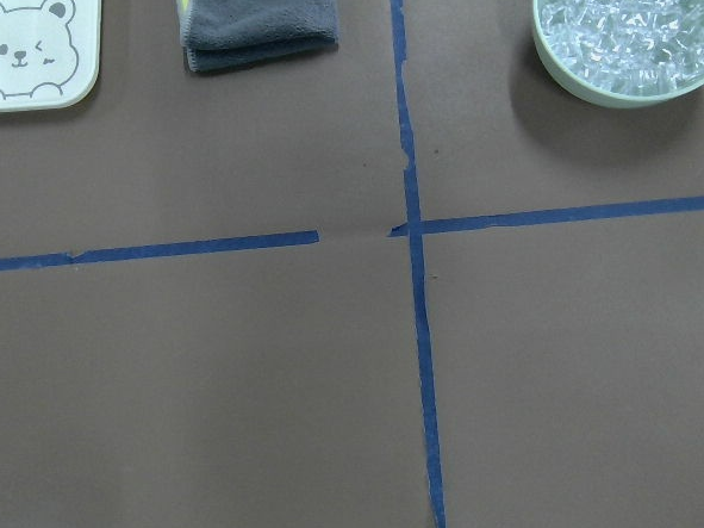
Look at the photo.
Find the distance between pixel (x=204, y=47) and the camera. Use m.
It's roughly 0.420 meters from the lens.
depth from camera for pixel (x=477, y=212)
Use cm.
Somewhere near 40.8 centimeters.
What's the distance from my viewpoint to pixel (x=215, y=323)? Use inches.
Pixel (x=215, y=323) sits about 16.3 inches away.
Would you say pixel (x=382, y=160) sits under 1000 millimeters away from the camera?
yes
